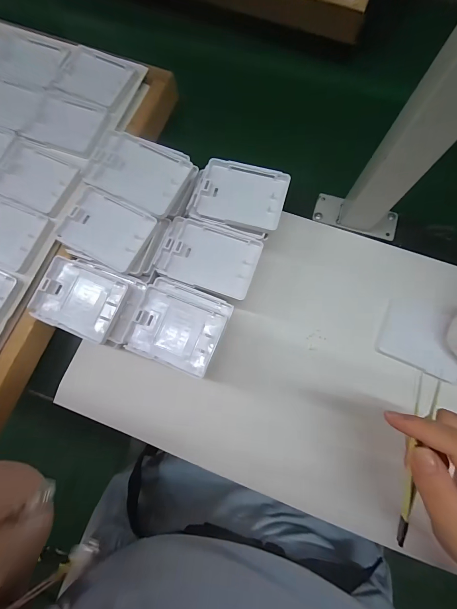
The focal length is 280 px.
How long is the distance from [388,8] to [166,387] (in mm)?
667

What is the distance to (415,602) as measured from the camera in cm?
34.9

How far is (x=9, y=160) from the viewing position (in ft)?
1.043

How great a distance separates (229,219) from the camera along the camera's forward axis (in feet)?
0.943

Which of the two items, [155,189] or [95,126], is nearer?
[155,189]

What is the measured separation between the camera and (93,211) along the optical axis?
29.6cm

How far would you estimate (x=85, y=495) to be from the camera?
1.319 feet

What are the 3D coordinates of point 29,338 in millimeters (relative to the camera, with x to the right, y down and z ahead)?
(-207, 35, 293)

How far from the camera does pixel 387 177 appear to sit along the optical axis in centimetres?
26.5

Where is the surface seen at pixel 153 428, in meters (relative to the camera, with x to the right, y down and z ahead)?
(-0.083, 0.137, 0.312)

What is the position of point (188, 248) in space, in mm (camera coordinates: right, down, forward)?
(-42, -59, 298)

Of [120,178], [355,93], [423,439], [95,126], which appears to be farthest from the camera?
[355,93]

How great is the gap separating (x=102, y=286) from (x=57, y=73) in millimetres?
292

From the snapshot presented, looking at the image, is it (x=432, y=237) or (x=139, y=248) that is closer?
(x=139, y=248)

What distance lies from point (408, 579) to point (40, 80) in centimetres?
78.4

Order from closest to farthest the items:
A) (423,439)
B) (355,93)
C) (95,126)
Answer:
(423,439), (95,126), (355,93)

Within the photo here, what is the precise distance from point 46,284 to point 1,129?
0.207 m

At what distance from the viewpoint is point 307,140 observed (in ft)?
1.497

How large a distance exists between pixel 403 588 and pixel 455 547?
291mm

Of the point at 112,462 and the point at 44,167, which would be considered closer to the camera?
the point at 44,167

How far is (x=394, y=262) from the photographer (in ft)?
1.092

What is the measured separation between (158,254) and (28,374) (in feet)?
0.640

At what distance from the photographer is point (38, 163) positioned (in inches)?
12.45
